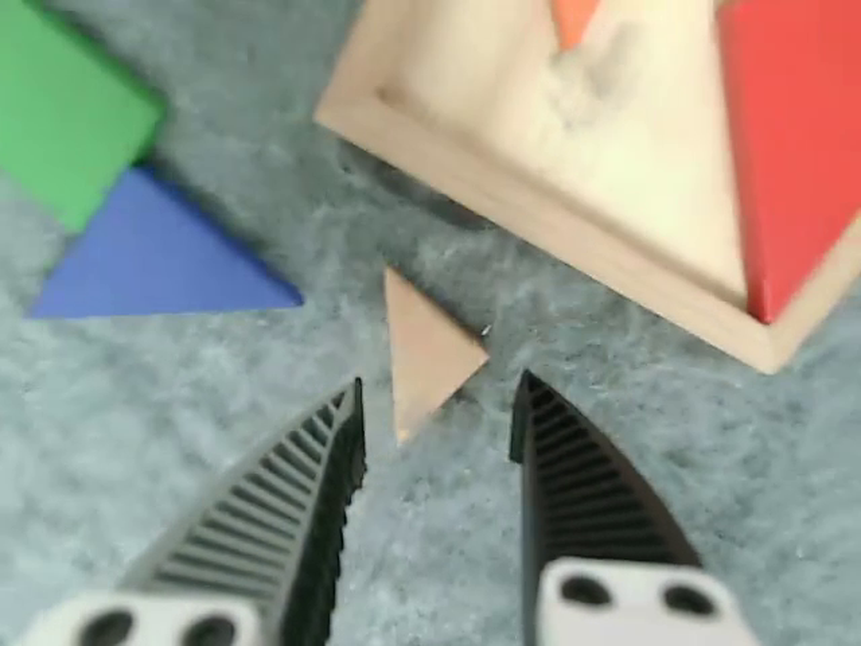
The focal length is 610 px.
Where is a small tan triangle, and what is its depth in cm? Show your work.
Pixel: (428, 353)
Edge pixels: (390, 355), (485, 348)
Apparent size = √((485 − 390)² + (355 − 348)²) = 95 px
True size ≈ 2.4 cm
Depth = focal length × true size ÷ apparent size = 610 × 2.4 ÷ 95 = 15.4 cm
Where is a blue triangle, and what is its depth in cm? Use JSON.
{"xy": [155, 263], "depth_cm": 14.4}
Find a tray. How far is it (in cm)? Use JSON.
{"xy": [538, 222], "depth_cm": 13.7}
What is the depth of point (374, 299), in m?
0.154
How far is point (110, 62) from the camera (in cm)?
13.2
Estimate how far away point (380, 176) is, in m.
0.143
